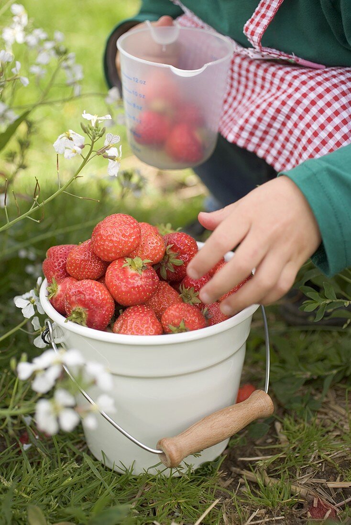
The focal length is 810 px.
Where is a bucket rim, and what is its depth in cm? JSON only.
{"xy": [140, 339], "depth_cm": 55.3}
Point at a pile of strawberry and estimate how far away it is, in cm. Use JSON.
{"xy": [129, 281], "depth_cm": 58.7}
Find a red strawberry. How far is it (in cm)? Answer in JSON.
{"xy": [131, 281], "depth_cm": 58.7}
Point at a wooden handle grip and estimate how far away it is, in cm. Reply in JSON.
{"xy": [214, 428], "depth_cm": 58.5}
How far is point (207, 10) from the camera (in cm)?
76.8
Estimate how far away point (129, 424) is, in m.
0.605
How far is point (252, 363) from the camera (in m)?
0.769
